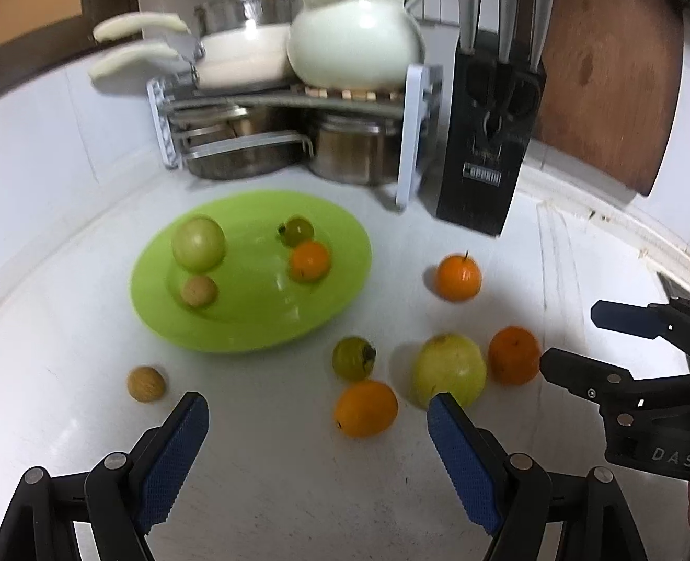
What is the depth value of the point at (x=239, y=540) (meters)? 0.126 meters
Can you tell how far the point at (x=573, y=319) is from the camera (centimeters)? 26.0 centimeters
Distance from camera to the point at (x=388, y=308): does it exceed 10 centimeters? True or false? true
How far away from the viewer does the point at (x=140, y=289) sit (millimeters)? 240 millimeters
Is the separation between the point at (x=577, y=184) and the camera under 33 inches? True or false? true
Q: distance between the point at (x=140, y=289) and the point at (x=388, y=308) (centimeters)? 21.4 centimeters
